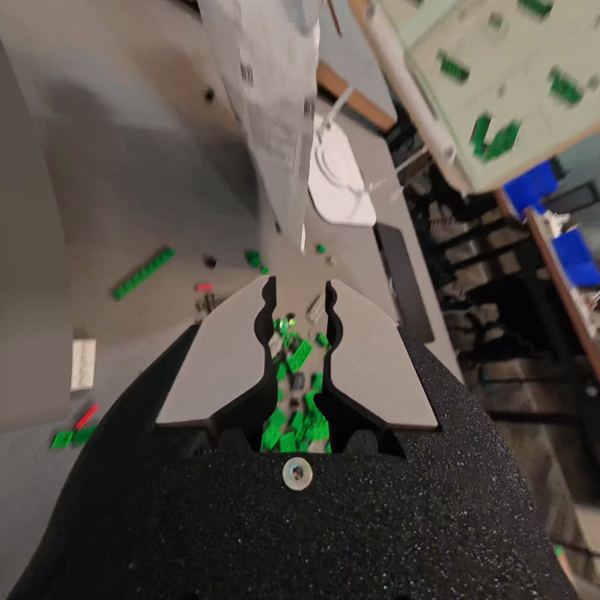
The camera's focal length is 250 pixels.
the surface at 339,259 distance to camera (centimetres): 39.4
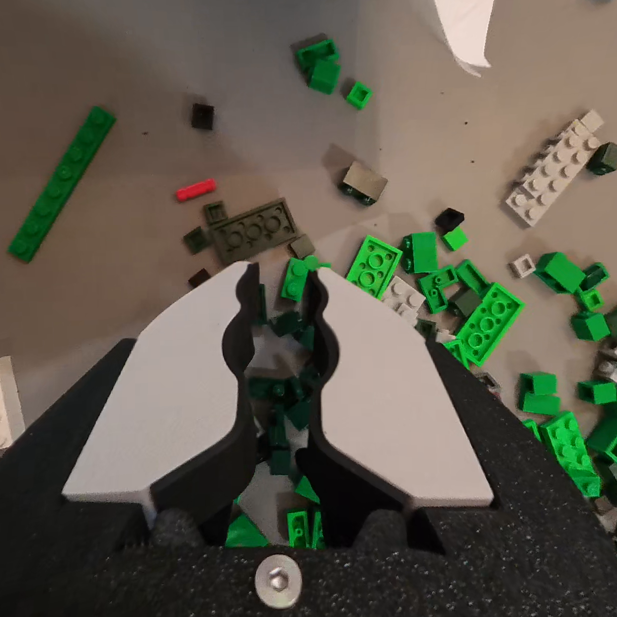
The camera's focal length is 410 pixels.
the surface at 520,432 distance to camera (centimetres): 7.6
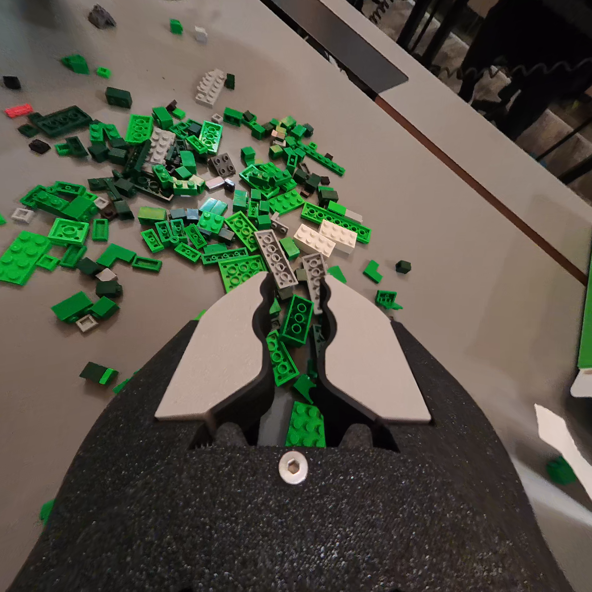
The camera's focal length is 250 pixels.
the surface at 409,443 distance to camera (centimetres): 5.7
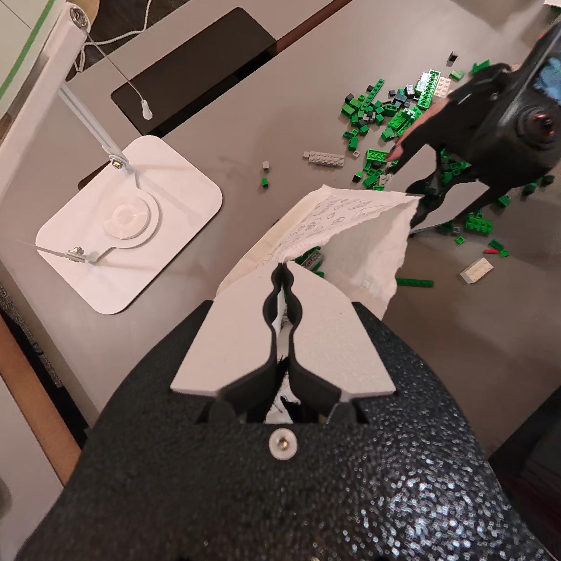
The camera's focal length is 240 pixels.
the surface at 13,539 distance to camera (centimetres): 22.0
